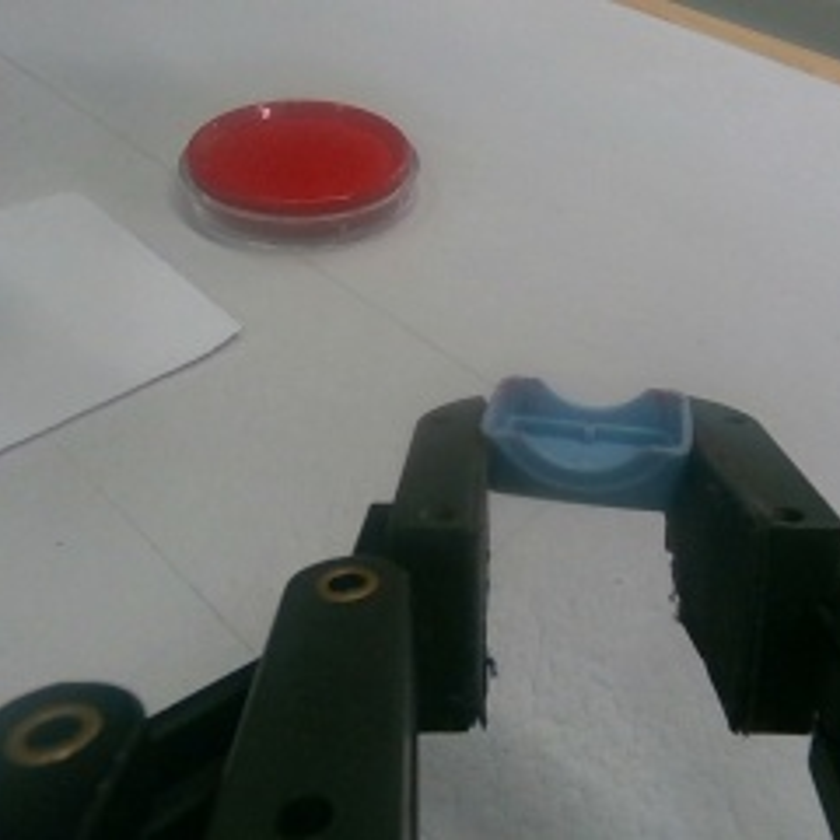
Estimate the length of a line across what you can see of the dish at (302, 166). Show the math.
Actual span ≈ 7.5 cm
Opposite edges: (183, 171), (414, 171)
Apparent span = 414 − 183 = 231 px
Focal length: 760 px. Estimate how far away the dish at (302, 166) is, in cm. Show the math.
Distance = focal length × actual span ÷ apparent span = 760 × 7.5 ÷ 231 = 24.7 cm
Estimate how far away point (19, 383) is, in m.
0.194
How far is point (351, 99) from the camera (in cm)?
32.7
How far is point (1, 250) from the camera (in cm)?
23.1
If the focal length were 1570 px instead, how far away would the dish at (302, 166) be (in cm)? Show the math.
Distance = focal length × actual span ÷ apparent span = 1570 × 7.5 ÷ 231 = 51.0 cm
